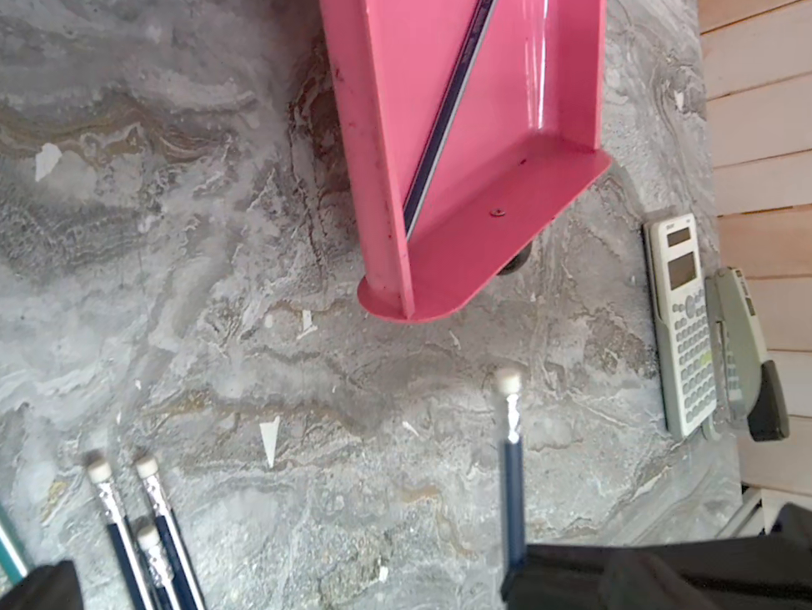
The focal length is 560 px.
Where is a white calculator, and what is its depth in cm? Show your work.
Position in the image: (670, 235)
Edges: (670, 218), (694, 430)
Apparent span = √((694 − 670)² + (430 − 218)²) = 213 px
Actual span ≈ 16.9 cm
Distance = focal length × actual span / apparent span = 560 × 16.9 / 213 = 44.4 cm
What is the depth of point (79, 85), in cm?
19.4
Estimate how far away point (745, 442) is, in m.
0.61
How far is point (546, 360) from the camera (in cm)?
36.2
